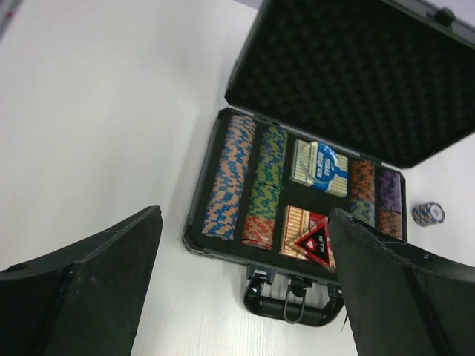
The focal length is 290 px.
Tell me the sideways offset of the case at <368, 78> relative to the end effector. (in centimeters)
right by 16.1
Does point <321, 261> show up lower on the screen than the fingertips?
yes
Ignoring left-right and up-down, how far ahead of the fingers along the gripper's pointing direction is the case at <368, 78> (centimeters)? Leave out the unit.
25.9
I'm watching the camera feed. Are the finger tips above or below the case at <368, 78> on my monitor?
below
